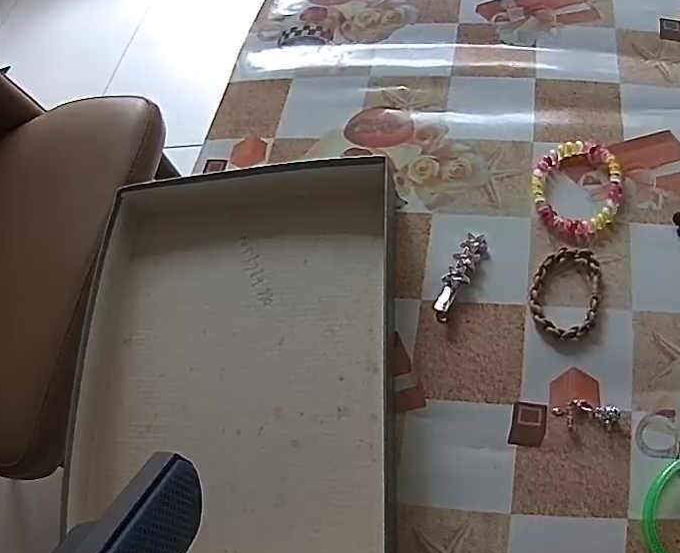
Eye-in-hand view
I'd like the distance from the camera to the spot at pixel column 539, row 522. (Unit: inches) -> Somewhere near 12.2 inches.
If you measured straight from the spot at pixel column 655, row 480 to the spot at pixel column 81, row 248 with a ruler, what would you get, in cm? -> Close to 60.3 centimeters.
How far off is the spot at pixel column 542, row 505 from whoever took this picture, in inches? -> It's about 12.3 inches away.
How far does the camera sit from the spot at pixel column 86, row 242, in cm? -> Depth: 65.5 centimeters.
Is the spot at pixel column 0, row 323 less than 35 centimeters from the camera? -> no
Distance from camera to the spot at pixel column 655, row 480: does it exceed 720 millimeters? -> no
